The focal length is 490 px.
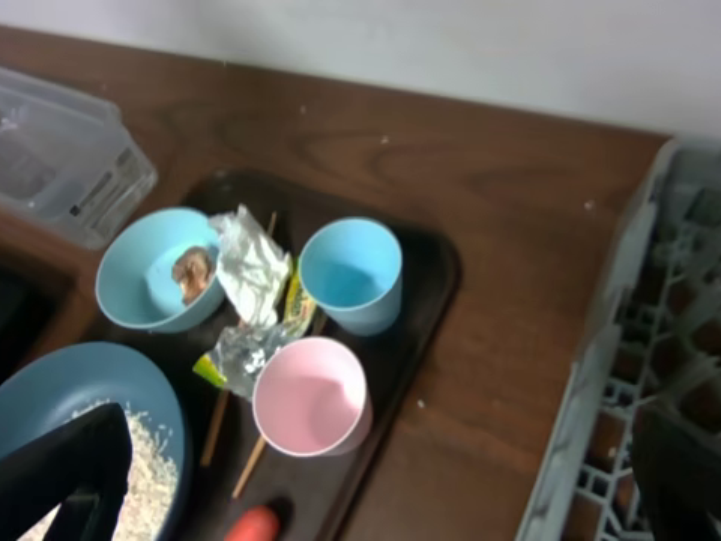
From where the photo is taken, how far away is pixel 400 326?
42.0 cm

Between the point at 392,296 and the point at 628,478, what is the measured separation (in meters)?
0.28

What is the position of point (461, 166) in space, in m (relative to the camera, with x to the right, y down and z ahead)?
(0.104, -0.106, 0.491)

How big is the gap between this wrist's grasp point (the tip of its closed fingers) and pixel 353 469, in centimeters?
30.3

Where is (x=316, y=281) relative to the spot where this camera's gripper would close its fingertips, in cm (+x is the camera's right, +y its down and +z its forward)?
(-3.9, -2.6, 28.7)

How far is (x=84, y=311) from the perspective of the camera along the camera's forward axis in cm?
49.9

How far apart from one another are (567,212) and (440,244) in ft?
0.40

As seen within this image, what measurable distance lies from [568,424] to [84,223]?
472 mm

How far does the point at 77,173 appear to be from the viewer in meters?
0.47

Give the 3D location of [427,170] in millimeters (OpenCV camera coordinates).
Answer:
(69, -102, 497)

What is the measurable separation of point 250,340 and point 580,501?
27.7 cm

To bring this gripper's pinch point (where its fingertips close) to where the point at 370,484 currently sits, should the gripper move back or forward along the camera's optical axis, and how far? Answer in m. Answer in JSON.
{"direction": "forward", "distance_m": 0.274}

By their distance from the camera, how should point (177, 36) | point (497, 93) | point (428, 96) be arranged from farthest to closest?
point (177, 36) → point (428, 96) → point (497, 93)

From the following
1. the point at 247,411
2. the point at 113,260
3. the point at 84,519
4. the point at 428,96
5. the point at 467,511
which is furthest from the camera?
the point at 428,96

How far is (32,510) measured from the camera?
0.07m

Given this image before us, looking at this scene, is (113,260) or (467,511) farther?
(113,260)

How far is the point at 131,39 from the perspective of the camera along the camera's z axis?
2.296 feet

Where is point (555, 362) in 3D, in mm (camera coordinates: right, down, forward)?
(156, 74, 381)

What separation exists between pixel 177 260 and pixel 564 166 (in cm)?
38.1

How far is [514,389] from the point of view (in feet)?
1.24

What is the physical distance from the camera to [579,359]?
0.35m

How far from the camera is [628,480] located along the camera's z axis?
0.287ft

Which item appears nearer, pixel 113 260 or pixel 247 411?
pixel 247 411

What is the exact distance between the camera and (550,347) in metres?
0.39

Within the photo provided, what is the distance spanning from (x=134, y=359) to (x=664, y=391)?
1.333 ft

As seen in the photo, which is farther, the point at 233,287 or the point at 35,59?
the point at 35,59

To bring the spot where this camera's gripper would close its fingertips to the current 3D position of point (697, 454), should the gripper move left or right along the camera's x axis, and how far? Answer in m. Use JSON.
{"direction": "right", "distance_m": 0.046}
